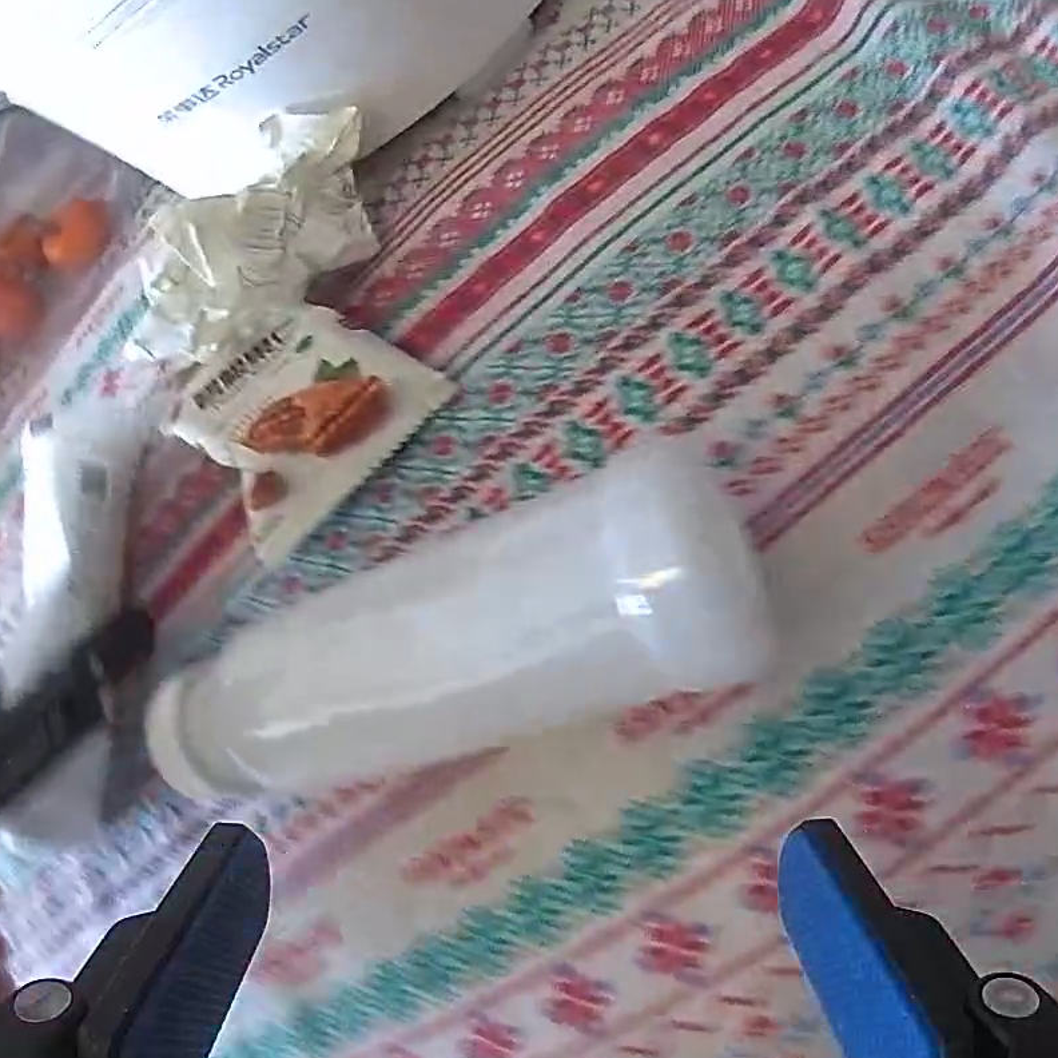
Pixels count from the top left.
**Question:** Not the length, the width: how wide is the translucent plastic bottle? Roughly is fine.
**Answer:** Edge to edge, the translucent plastic bottle spans 5cm.

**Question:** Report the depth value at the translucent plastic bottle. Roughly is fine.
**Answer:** Seen from the camera, the translucent plastic bottle lies at a depth of 16cm.

